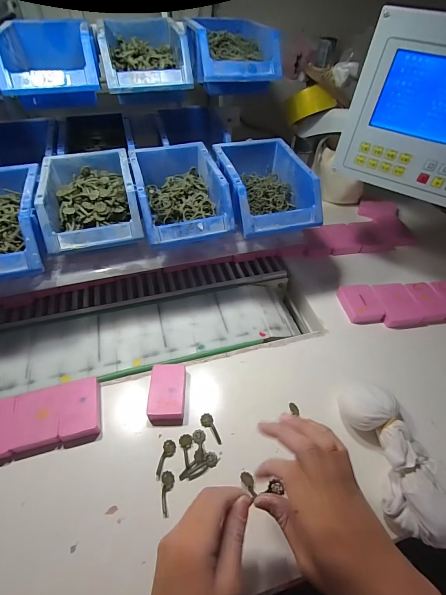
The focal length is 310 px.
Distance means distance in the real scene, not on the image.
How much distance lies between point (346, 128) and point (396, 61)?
0.283 ft

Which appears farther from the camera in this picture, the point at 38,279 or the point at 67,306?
the point at 67,306

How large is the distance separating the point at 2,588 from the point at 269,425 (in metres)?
0.308

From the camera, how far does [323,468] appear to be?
24.9 centimetres

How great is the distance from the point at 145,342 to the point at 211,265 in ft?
0.645

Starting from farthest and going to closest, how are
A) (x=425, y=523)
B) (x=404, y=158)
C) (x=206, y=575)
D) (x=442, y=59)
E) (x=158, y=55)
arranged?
1. (x=158, y=55)
2. (x=404, y=158)
3. (x=442, y=59)
4. (x=425, y=523)
5. (x=206, y=575)

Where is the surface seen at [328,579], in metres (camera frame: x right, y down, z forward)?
(0.076, 0.204, 0.222)

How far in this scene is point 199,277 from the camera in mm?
558

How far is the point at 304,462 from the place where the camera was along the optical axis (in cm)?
25.4

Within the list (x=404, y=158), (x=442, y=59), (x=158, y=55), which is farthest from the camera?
(x=158, y=55)

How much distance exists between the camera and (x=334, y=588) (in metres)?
0.221

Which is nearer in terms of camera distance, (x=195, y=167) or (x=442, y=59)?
(x=442, y=59)

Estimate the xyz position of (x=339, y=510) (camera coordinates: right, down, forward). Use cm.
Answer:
(8.9, 16.3, 23.4)

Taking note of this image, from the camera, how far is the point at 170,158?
50.1 cm

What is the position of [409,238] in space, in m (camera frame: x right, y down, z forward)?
(0.378, -0.120, 0.622)

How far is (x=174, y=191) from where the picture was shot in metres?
0.464

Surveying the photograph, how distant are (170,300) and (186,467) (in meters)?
0.252

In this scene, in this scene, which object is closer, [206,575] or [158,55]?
[206,575]

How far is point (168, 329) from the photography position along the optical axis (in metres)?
0.473

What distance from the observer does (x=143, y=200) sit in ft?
1.284

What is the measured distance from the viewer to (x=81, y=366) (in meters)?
0.427

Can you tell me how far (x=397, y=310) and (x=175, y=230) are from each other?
1.227 ft

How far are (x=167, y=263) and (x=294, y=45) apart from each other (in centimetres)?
68.3
